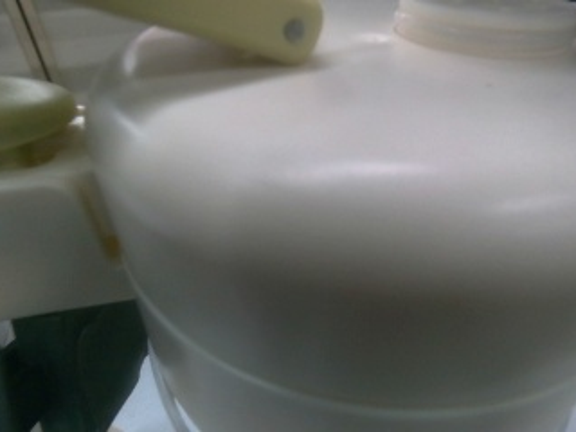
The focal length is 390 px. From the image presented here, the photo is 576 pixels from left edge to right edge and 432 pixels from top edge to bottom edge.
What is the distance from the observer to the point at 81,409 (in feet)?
0.216

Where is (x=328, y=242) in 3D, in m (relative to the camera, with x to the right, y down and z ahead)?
(0.005, 0.003, 0.046)

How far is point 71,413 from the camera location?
66 mm

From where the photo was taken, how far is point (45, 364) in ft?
0.207

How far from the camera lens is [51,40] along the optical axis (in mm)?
1118

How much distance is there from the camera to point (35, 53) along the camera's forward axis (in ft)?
3.622

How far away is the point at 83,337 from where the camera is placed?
0.064 metres

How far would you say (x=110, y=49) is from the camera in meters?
1.230

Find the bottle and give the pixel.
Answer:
[398,224]

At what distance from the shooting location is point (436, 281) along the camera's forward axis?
0.046 metres

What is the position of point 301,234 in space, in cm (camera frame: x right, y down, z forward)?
(0.2, 0.2, 4.7)
